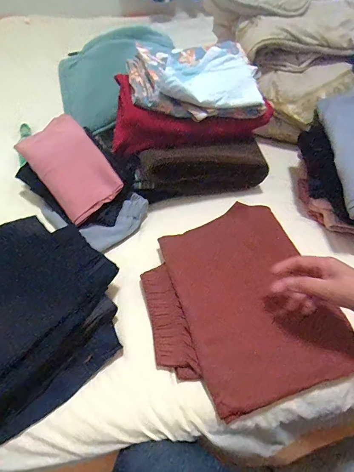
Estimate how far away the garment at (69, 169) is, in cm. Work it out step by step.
Opposite edges: (42, 129), (102, 206)
Actual span ≈ 17.6 cm
Apparent span = √((102 − 42)² + (206 − 129)²) = 98 px
Focal length ≈ 320 px
Depth = focal length × actual span ÷ apparent span = 320 × 17.6 ÷ 98 = 57.5 cm
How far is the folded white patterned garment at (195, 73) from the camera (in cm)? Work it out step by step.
Opposite edges: (129, 82), (256, 81)
Actual span ≈ 23.1 cm
Apparent span = √((256 − 129)² + (82 − 81)²) = 127 px
Depth = focal length × actual span ÷ apparent span = 320 × 23.1 ÷ 127 = 58.2 cm
